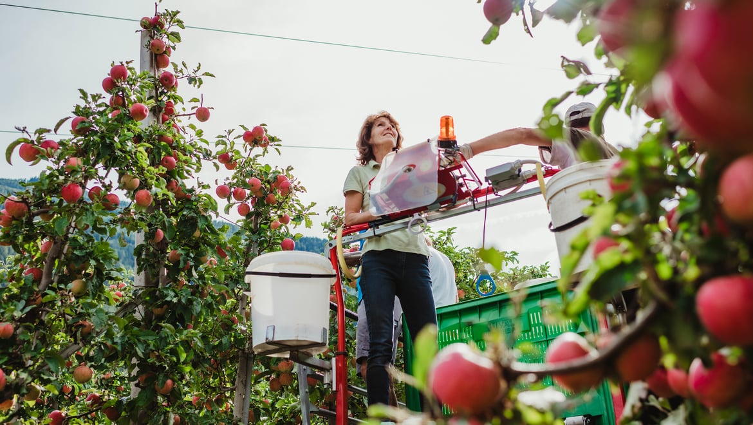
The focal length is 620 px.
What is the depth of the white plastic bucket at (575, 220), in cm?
167.2
